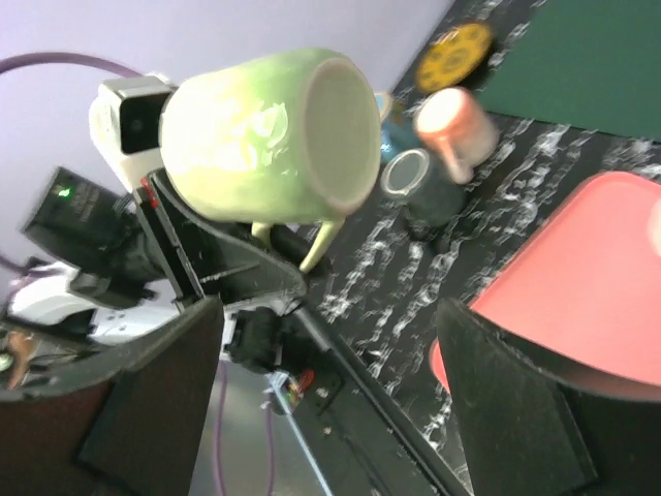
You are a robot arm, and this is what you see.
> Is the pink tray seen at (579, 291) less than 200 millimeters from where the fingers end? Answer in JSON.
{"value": false}
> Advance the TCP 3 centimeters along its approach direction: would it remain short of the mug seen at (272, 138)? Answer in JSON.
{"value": true}
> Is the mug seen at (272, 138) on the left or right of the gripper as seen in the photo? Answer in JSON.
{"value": "left"}
